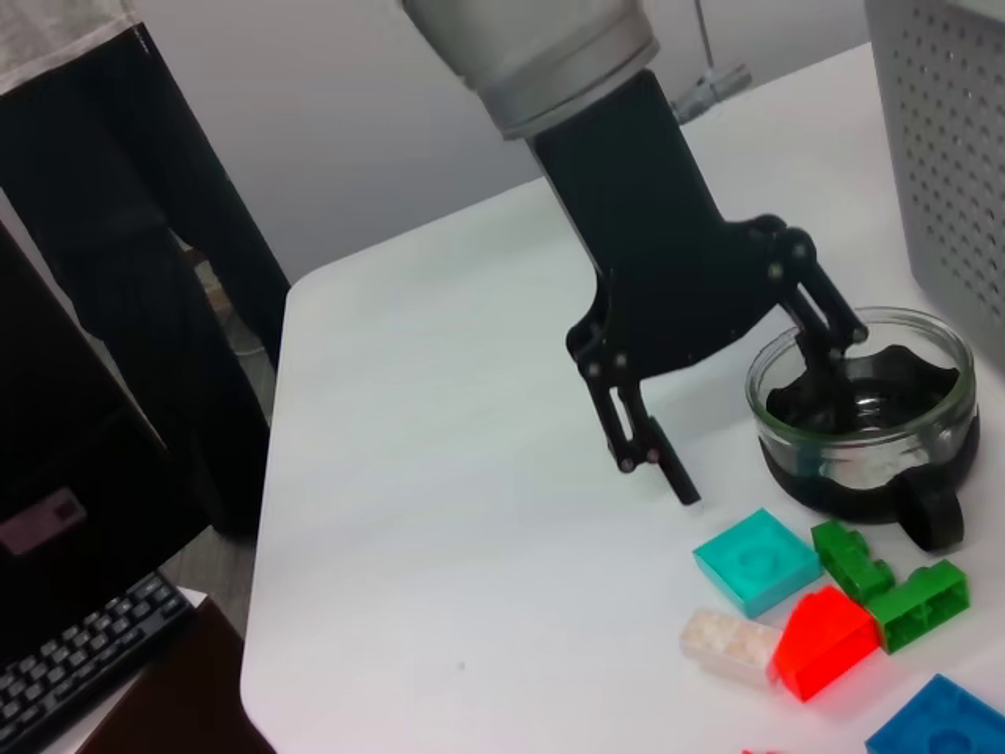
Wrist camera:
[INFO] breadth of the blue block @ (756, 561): 3.3 centimetres.
